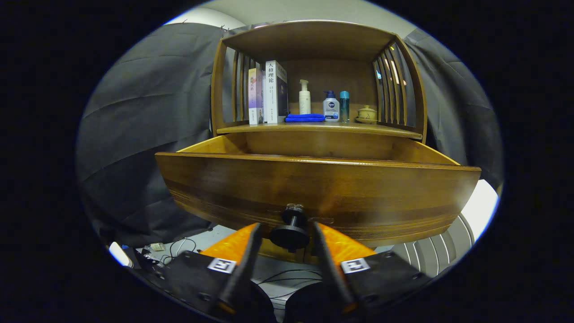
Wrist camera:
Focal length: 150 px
How long would a straight line from the blue cloth at pixel (305,118) to the countertop at pixel (269,128) be in centimeters? Just about 19.9 centimeters.
Judging from the image, how far is the small lidded cup at pixel (367,113) from the surface at (194,197) in centimeters? They're about 59.2 centimeters apart.
Depth check: which is nearer the camera, the countertop at pixel (269,128) or the small lidded cup at pixel (367,113)? The countertop is closer to the camera.
How far apart are the drawer at pixel (313,193) and the surface at (176,228) in real space, point to point in centimeters? Around 121.4 centimeters, point to point.
